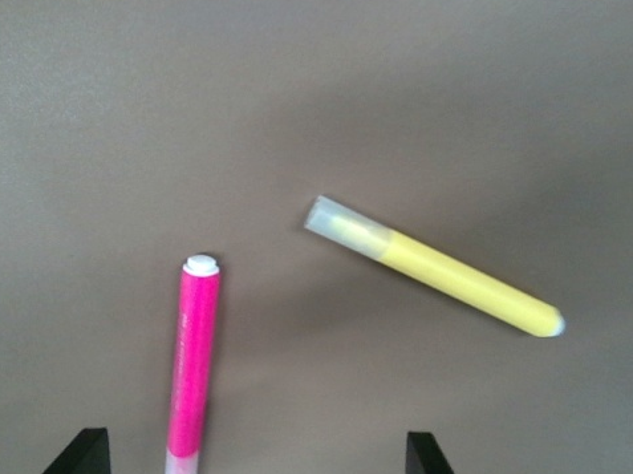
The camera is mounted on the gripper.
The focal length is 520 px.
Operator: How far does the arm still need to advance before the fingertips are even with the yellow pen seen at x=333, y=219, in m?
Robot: In the gripper's forward direction, the gap from the tips to the yellow pen seen at x=333, y=219 measures 0.07 m.
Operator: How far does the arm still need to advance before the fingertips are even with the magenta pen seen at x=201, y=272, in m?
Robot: In the gripper's forward direction, the gap from the tips to the magenta pen seen at x=201, y=272 measures 0.06 m.
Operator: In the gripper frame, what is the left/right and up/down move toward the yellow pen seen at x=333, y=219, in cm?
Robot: To center the yellow pen seen at x=333, y=219 on the tool axis, the gripper moves 3 cm to the right and 7 cm up.
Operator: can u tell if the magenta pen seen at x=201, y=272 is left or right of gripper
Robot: The side of the gripper that the magenta pen seen at x=201, y=272 is on is the left.
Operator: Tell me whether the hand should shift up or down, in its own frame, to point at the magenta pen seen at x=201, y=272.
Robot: For pointing at the magenta pen seen at x=201, y=272, the required vertical shift in the gripper's frame is up.
